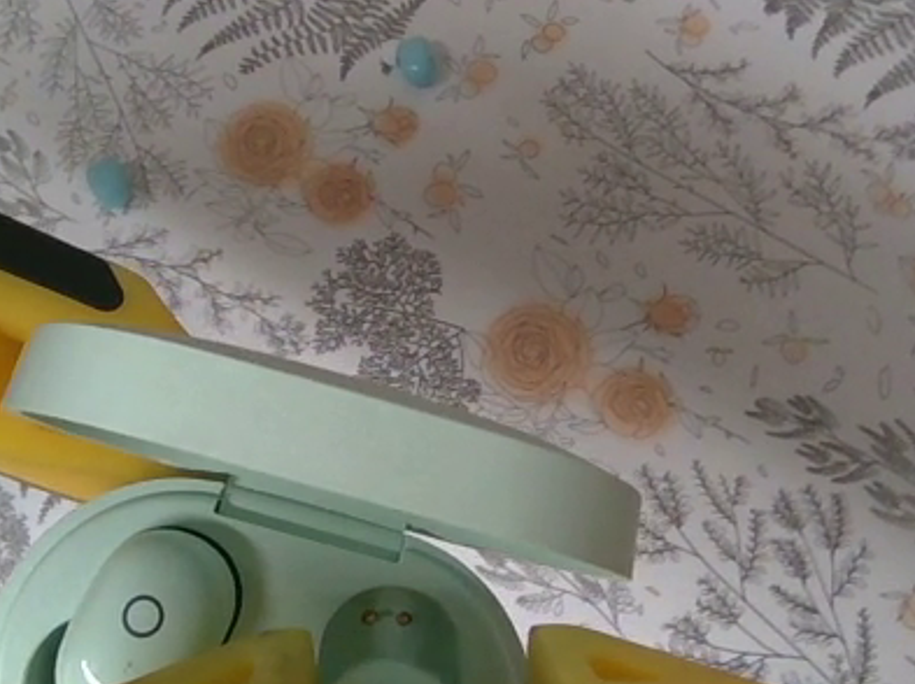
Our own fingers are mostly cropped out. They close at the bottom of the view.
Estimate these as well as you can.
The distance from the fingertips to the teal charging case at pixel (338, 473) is 3.6 cm.
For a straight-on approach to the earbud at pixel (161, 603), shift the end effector 2.6 cm left and 0.9 cm up.
